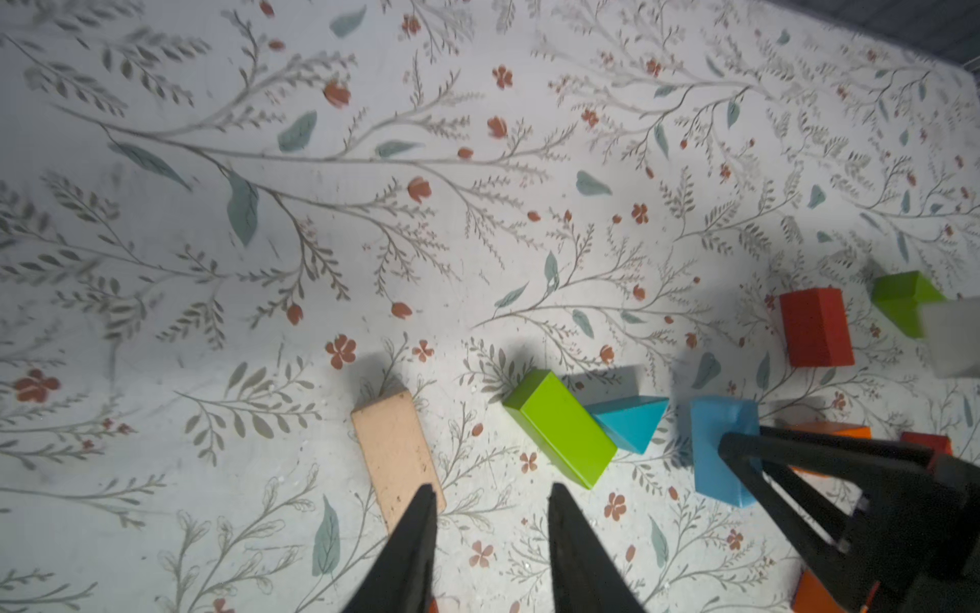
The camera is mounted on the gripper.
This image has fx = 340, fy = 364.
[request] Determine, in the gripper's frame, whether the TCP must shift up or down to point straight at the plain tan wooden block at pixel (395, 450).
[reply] down
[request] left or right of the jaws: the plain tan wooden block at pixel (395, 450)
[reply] left
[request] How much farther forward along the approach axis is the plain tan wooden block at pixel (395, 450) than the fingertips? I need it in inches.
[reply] 2.2
